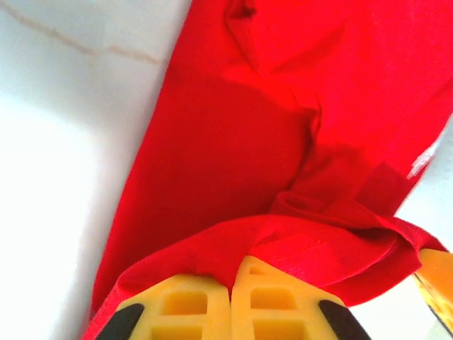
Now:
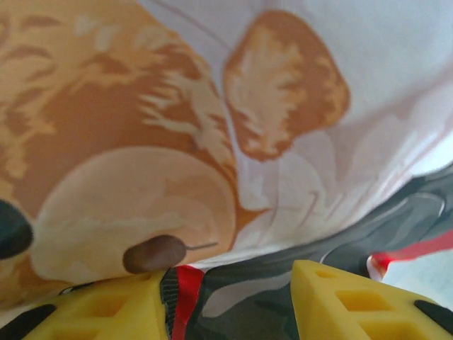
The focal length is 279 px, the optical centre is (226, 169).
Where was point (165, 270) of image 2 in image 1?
on the gripper
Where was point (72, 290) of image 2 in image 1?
on the gripper
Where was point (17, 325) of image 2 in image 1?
on the gripper
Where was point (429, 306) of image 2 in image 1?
on the gripper
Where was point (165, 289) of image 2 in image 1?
on the gripper
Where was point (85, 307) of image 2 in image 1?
on the gripper
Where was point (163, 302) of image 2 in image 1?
on the gripper
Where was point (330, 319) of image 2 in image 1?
on the gripper
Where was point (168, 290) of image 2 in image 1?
on the gripper
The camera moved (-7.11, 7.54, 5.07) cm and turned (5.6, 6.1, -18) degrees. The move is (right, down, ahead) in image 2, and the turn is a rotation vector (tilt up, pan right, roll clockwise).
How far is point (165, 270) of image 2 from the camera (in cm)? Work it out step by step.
In image 1: it moves with the camera, so can't triangulate
Depth ≈ 8.3 cm
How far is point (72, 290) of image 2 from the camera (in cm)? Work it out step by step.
In image 1: it moves with the camera, so can't triangulate
Depth ≈ 7.0 cm
